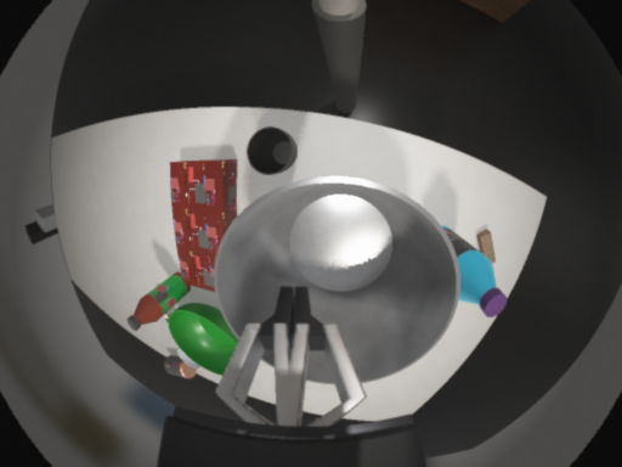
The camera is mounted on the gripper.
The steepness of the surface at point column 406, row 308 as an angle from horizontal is 80°.
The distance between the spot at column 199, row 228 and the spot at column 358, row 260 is 27.8cm.
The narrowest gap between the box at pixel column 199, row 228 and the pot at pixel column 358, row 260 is 7.9cm.
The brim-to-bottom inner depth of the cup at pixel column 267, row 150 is 6.7cm.
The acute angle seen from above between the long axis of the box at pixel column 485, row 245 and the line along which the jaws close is 60°.
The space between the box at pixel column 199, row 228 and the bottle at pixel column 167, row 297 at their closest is 3.6cm.
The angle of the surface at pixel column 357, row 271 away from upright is 90°.
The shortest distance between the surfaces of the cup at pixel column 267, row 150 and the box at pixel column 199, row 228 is 5.2cm.
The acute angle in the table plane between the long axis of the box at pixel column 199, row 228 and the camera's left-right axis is 86°.
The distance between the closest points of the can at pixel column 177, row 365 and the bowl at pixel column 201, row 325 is 15.2cm.
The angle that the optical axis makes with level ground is 69°.
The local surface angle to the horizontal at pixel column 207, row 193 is 0°.
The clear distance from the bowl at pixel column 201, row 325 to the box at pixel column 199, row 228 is 4.5cm.
